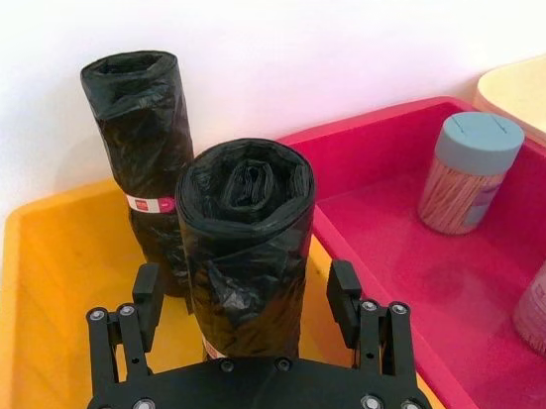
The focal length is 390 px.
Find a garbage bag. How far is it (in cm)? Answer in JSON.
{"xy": [248, 247], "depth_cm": 10.2}
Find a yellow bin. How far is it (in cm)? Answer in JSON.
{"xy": [47, 297], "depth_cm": 26.4}
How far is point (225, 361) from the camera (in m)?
0.117
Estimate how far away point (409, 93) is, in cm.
33.4
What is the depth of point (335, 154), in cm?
32.2
